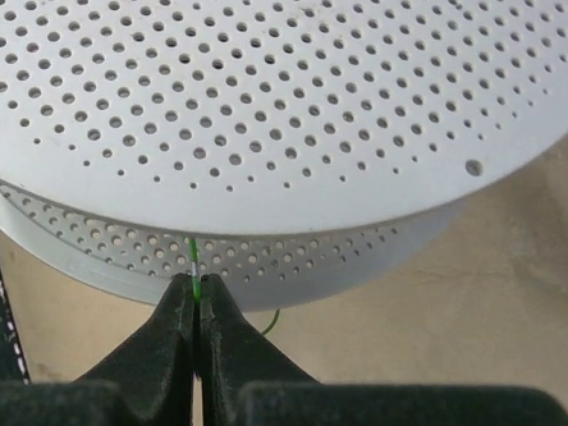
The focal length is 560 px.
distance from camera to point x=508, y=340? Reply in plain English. From the viewpoint of this photo, point x=508, y=340 is 297 mm away.
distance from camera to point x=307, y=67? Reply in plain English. From the viewpoint of this photo, point x=307, y=67 is 110 mm away.
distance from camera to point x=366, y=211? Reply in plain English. From the viewpoint of this photo, point x=366, y=211 is 101 mm away.
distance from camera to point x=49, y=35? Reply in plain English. From the viewpoint of this photo, point x=49, y=35 is 104 mm away.
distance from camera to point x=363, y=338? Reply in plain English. From the viewpoint of this photo, point x=363, y=338 is 325 mm away.
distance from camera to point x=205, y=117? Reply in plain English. From the viewpoint of this photo, point x=205, y=117 is 102 mm away.
